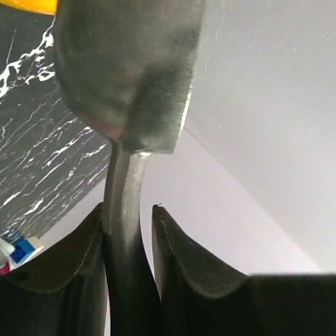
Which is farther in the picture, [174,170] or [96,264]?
[174,170]

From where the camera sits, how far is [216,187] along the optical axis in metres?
0.906

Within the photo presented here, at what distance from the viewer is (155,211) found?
0.127m

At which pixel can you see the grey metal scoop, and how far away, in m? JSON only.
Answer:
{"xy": [124, 50], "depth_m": 0.088}

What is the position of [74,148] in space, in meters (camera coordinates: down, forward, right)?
(-0.028, 0.496, -0.135)

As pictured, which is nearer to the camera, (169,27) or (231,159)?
(169,27)

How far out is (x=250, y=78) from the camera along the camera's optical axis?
497 mm

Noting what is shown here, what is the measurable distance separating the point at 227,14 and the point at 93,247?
400mm

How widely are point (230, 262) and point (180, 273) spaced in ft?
2.776

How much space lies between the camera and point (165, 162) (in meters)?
0.906

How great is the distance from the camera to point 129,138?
9.9 cm

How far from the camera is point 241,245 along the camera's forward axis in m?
0.889

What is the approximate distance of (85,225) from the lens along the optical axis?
11.1 cm

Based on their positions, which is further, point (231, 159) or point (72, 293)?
point (231, 159)

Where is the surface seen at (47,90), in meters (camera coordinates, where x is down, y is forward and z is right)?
(-0.071, 0.311, -0.110)

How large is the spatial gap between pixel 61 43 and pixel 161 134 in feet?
0.123

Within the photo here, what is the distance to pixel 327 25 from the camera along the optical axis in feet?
1.087

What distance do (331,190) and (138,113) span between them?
1.799 feet
